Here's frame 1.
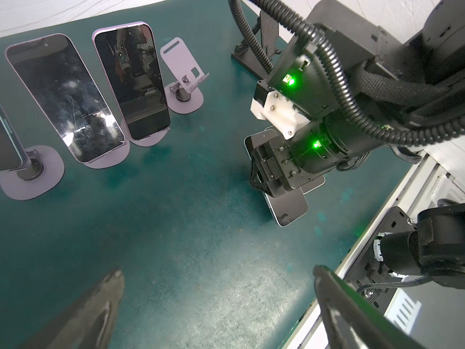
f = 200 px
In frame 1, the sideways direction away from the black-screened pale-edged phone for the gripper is right.
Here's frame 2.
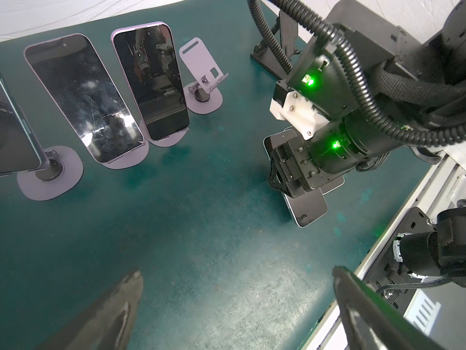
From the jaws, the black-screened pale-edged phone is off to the left as seen in the photo.
